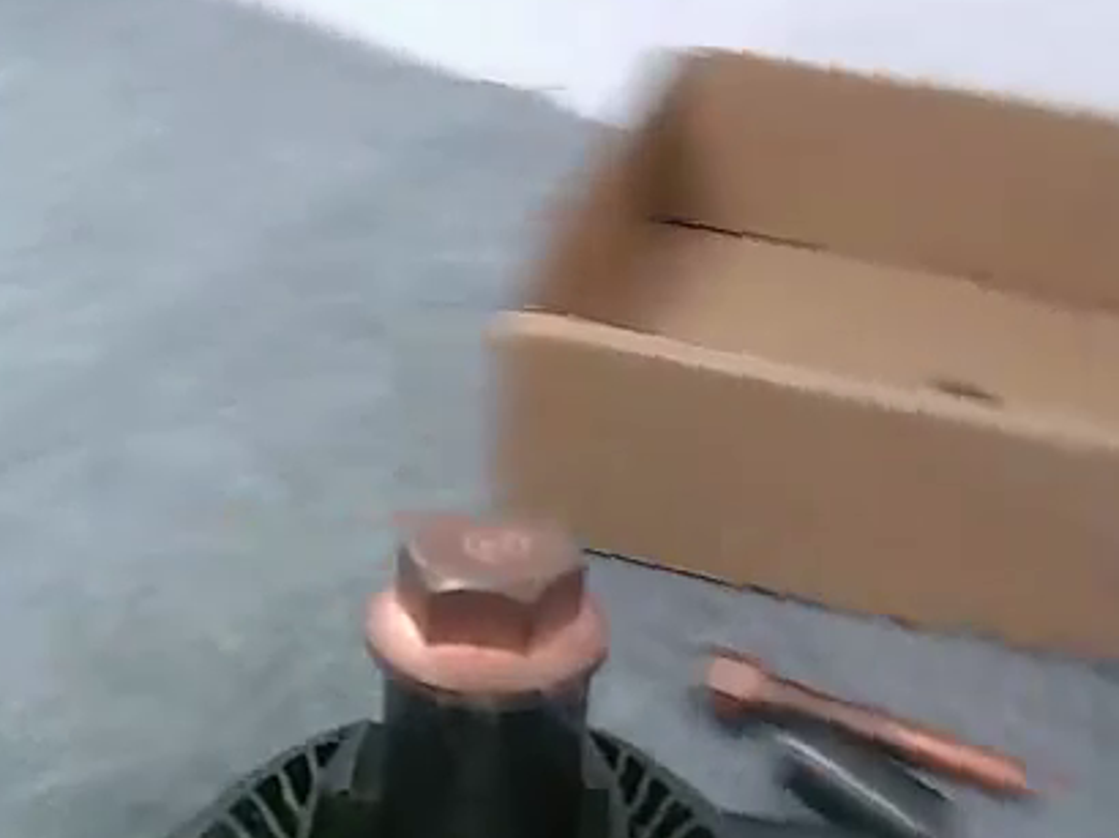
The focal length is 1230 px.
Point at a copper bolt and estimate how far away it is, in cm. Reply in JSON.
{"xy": [746, 689], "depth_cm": 28.4}
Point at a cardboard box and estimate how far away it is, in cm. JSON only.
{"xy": [934, 356], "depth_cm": 40.7}
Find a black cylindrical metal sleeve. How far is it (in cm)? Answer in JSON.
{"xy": [478, 784], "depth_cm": 11.1}
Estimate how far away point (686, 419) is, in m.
0.294
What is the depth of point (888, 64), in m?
0.460
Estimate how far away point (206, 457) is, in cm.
34.8
